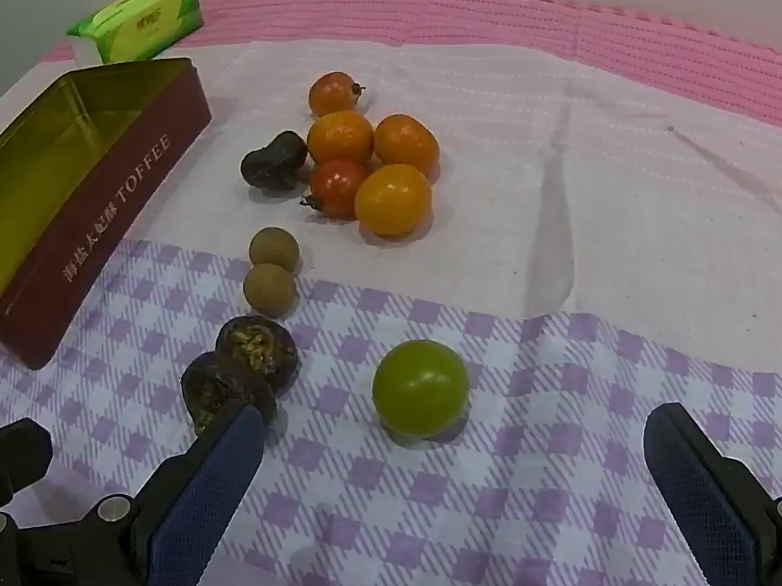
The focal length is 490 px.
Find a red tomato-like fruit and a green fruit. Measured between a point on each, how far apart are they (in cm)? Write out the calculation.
Red tomato-like fruit: pixel (336, 182), depth ≈ 25.2 cm
Green fruit: pixel (420, 387), depth ≈ 17.4 cm
Difference across the image ≈ 10.0 cm
Depth difference = 25.2 − 17.4 = 7.8 cm
Total distance = √(difference across the image² + depth difference²) = √(10.0² + 7.8²) = 12.7 cm
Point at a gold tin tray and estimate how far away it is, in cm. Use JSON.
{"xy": [61, 159], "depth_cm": 31.6}
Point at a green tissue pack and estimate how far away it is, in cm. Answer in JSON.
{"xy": [141, 23], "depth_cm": 39.0}
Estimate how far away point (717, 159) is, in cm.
29.0
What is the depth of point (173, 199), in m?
0.28
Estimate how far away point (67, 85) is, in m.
0.33
